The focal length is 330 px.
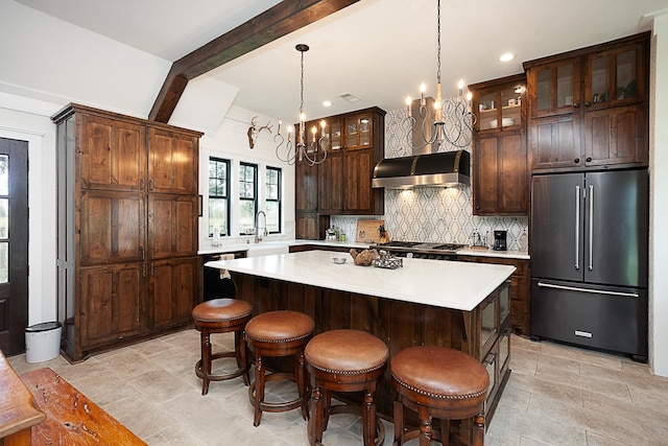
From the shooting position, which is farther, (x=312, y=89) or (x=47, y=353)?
(x=312, y=89)

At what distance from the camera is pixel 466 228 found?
4824 mm

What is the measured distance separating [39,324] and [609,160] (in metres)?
6.18

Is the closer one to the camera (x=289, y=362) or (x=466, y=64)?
(x=289, y=362)

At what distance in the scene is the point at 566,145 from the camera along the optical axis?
362cm

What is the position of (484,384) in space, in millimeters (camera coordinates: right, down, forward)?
(697, 748, 1516)

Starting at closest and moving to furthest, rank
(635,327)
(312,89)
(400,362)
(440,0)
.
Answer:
(400,362)
(440,0)
(635,327)
(312,89)

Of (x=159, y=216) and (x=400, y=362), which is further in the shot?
(x=159, y=216)

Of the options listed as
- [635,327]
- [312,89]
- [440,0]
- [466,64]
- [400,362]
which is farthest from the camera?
[312,89]

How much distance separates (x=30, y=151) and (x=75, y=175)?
0.71 m

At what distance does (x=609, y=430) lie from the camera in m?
2.16

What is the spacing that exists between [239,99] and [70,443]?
458 cm

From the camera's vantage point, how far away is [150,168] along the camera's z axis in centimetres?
379

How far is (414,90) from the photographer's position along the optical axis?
463cm

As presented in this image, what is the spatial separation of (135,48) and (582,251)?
5195 millimetres

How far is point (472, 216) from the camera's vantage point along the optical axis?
4.77 m

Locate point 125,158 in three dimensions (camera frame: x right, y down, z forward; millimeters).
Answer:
(-2279, -708, 3588)

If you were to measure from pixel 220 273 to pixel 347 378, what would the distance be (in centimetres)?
317

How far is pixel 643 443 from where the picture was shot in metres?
2.05

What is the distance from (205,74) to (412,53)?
246 centimetres

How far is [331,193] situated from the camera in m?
5.88

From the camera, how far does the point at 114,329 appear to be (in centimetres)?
349

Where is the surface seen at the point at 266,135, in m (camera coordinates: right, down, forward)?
(-1.20, -1.56, 5.84)
